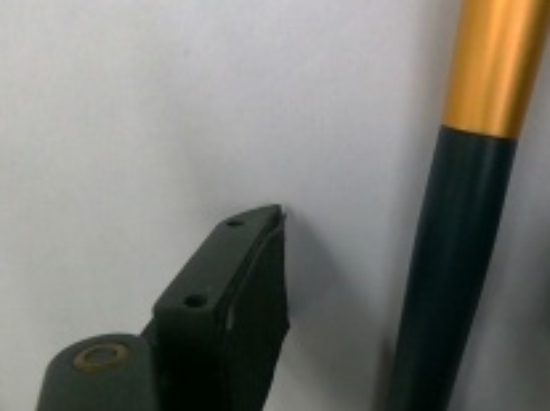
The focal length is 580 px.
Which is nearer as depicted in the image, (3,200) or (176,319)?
(176,319)

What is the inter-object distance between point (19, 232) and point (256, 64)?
0.055 meters

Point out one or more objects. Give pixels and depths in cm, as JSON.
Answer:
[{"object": "brush", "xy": [445, 285], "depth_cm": 9.2}]

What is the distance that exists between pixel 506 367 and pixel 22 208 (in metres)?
0.096

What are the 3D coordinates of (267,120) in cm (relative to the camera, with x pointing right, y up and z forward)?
(-0.1, 1.5, 10.4)

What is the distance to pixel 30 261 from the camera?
120 mm

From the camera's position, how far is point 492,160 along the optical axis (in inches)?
3.39

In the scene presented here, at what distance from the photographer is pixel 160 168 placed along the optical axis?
110 millimetres

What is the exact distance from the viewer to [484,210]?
88mm

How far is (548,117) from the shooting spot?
0.308 ft

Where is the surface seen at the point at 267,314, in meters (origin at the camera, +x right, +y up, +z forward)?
(-0.001, -0.016, 0.085)

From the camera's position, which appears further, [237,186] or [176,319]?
[237,186]

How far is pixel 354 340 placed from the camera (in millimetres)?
110

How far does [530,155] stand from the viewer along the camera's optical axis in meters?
0.096

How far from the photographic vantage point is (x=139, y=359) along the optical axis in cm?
6.7

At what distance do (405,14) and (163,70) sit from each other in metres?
0.043

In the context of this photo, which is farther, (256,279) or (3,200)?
(3,200)

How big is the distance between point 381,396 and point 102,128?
0.072 metres
